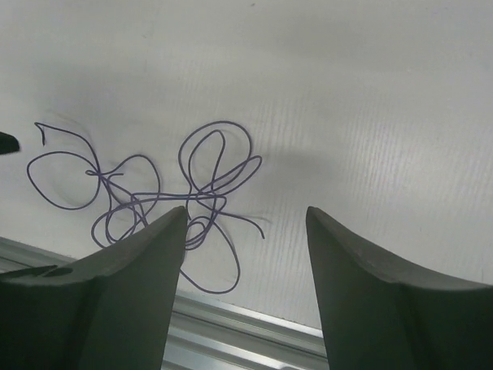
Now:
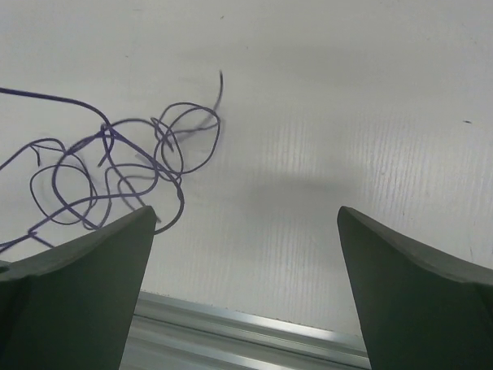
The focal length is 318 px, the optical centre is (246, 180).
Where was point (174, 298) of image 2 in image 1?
[181, 289]
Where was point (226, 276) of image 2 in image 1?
[235, 273]
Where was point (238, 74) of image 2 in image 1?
[264, 69]
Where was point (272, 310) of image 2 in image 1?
[279, 309]
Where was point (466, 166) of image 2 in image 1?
[490, 188]
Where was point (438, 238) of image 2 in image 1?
[451, 256]
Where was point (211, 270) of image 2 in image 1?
[221, 266]
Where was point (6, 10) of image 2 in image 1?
out of view
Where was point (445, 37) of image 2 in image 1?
[489, 52]
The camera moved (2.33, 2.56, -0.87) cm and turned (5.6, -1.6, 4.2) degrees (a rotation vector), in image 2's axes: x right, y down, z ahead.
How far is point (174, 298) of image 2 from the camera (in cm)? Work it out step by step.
Same point in image 1: (181, 289)
Lens distortion: small
Without the rotation = (181, 289) rotated by (-5.6, 1.6, -4.2) degrees = (197, 329)
Parallax in y = 329 - 298 = 31 px
Pixels from centre = 329 - 180 = 149 px
Depth = (focal length * move down - pixels from centre * move ahead) / parallax = (318 * 2.56 - 149 * (-0.87)) / 31 = (814.08 - (-129.63)) / 31 = 943.71 / 31 = 30.4 cm
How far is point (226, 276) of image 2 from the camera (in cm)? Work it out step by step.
Same point in image 1: (235, 273)
Lens distortion: small
Without the rotation = (235, 273) rotated by (-5.6, 1.6, -4.2) degrees = (252, 308)
Parallax in y = 308 - 276 = 32 px
Pixels from centre = 308 - 180 = 128 px
Depth = (focal length * move down - pixels from centre * move ahead) / parallax = (318 * 2.56 - 128 * (-0.87)) / 32 = (814.08 - (-111.36)) / 32 = 925.44 / 32 = 28.9 cm
